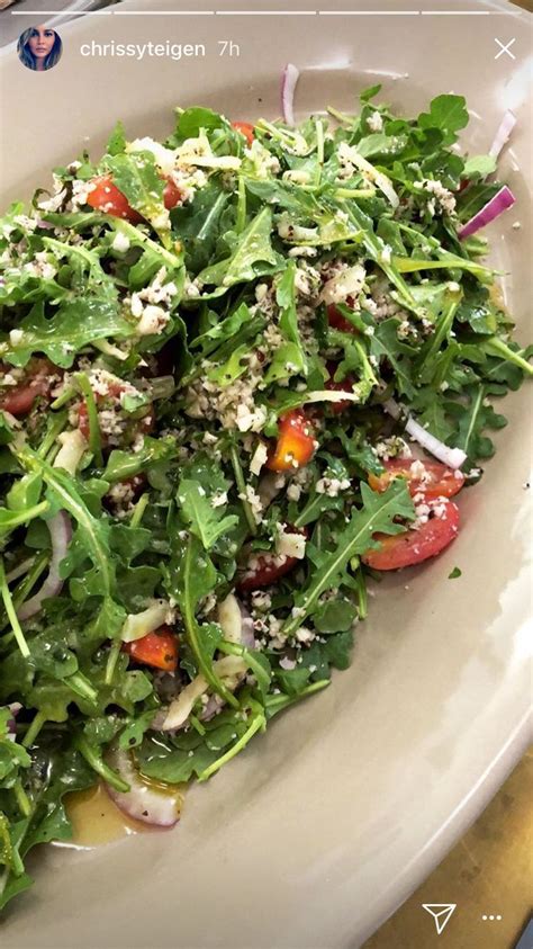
Prompt: Tell me how far it is between the arugula leaf at (x=189, y=596) and the sliced red onion at (x=57, y=557).
Response: About 3.8 cm apart.

Prompt: length the red cherry tomato at (x=417, y=539) please
Response: It measures roughly 3.1 cm.

Prompt: what depth is the red cherry tomato at (x=417, y=539) at
Response: Roughly 38.2 cm.

Prompt: What's the camera's distance to the sliced red onion at (x=57, y=557)?
Response: Its depth is about 34.8 cm.

